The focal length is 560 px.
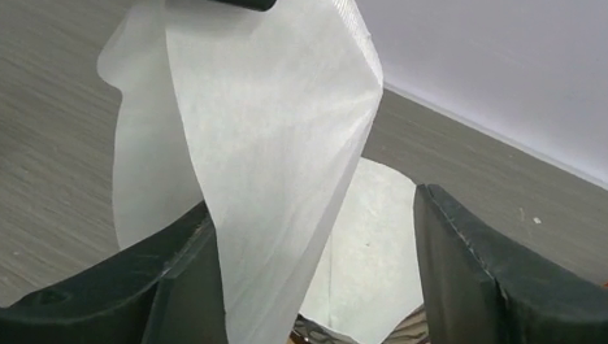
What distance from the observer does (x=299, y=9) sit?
132 millimetres

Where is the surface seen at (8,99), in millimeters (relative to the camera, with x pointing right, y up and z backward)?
(-286, 72, -558)

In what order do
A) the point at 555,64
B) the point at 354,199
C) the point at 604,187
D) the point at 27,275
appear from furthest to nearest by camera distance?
the point at 604,187 → the point at 555,64 → the point at 27,275 → the point at 354,199

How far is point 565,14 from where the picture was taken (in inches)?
22.73

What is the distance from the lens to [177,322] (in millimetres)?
84

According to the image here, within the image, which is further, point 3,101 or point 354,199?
point 3,101

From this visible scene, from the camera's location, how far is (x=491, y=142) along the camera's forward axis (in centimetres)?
65.7

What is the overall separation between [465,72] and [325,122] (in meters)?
0.557

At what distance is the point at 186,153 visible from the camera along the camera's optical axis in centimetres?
13.1

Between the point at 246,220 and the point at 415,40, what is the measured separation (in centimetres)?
57.0

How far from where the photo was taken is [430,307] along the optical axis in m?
0.121

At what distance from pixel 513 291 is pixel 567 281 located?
0.012 meters

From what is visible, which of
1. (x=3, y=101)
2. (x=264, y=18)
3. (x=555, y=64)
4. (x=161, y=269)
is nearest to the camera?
(x=161, y=269)

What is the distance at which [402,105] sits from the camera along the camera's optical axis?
674 mm

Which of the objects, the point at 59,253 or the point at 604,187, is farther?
the point at 604,187

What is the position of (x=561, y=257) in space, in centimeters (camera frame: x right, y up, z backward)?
(25.8, -8.5, -55.1)

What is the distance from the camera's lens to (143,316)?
71mm

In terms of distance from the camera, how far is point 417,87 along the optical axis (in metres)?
0.707

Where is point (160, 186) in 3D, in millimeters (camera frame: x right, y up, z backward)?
(-33, -3, -133)

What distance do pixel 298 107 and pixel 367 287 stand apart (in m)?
0.134

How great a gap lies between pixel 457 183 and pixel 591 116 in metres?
0.189

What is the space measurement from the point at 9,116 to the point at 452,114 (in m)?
0.493

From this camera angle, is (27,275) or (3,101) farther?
(3,101)
